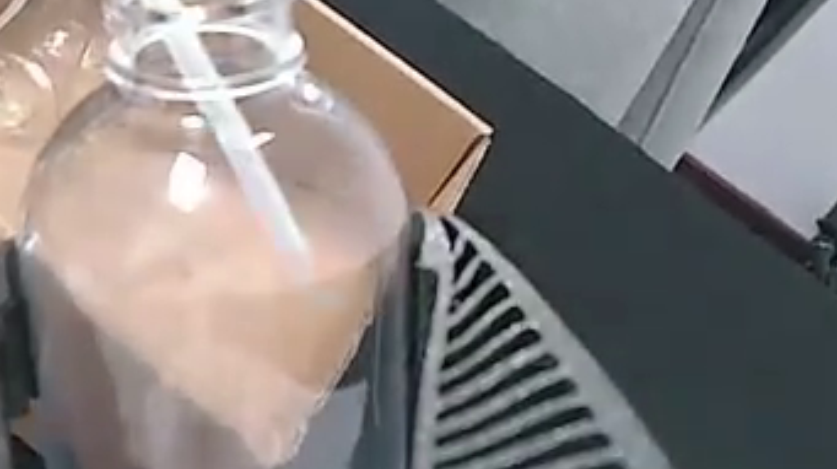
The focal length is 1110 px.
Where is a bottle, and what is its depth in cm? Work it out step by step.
Position in the image: (222, 374)
Endpoints: (30, 300), (406, 300)
Apparent span = 406 − 30 = 376 px
Real span ≈ 4.2 cm
Distance from the camera = focal length × real span ÷ apparent span = 1110 × 4.2 ÷ 376 = 12.4 cm
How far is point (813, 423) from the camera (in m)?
0.364
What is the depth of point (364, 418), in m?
0.126
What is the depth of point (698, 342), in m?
0.369
